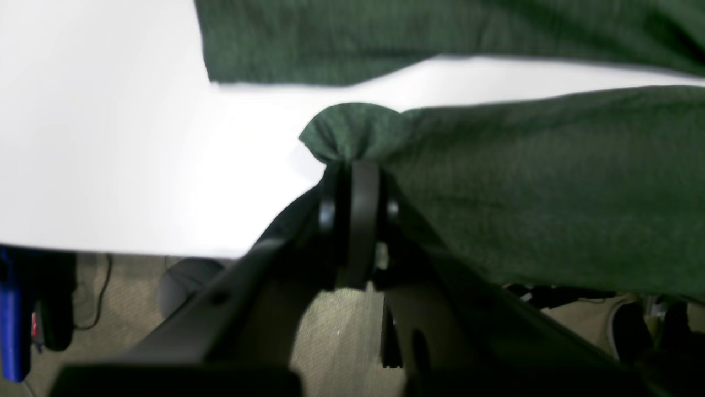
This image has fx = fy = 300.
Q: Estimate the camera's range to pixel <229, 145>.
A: About 5.6 in
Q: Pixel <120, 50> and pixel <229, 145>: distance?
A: About 2.6 in
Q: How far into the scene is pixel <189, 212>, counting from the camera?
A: About 5.6 in
